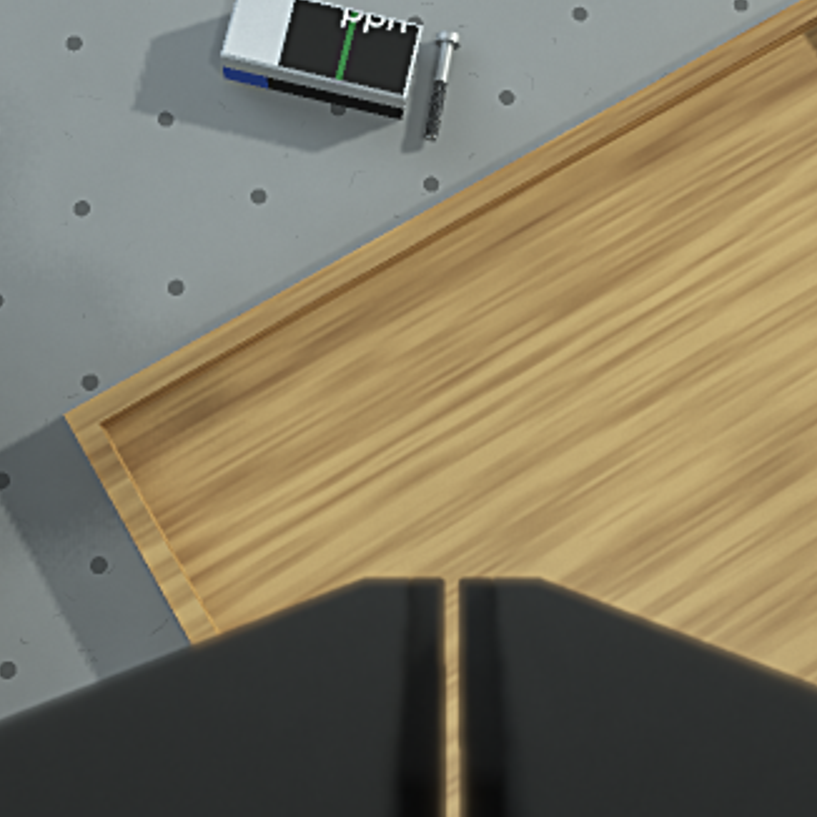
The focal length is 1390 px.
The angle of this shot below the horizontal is 82°.
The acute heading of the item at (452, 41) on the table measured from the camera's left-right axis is 80°.
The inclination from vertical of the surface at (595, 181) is 90°.
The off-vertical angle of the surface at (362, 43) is 90°.
